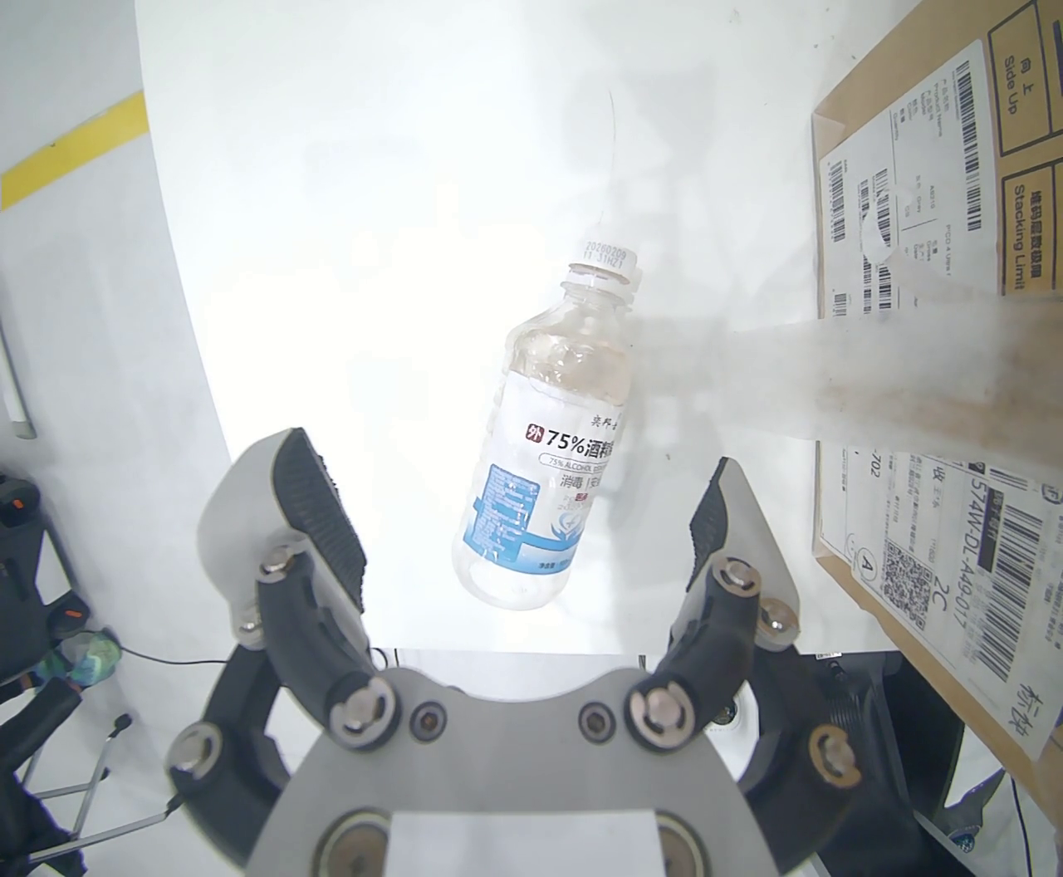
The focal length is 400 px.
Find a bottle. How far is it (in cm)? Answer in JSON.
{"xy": [555, 424], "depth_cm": 17.0}
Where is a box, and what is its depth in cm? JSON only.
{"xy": [932, 196], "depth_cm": 11.2}
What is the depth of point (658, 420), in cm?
22.5
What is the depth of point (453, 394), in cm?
24.0
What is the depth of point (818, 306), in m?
0.20
